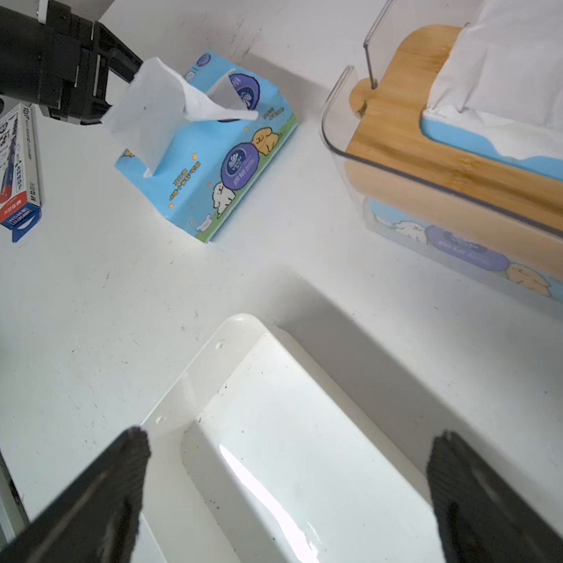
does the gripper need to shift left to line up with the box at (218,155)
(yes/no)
Yes
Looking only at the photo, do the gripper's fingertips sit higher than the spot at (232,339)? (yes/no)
No
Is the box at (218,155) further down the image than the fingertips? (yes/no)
No
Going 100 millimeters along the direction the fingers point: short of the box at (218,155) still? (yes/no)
Yes
